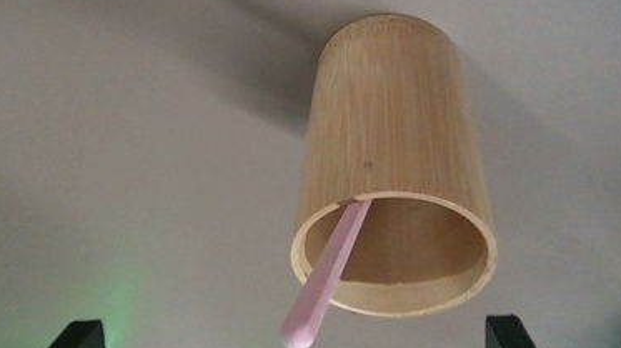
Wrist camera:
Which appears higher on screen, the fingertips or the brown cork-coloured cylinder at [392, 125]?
the brown cork-coloured cylinder at [392, 125]

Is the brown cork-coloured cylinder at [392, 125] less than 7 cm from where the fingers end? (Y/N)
N

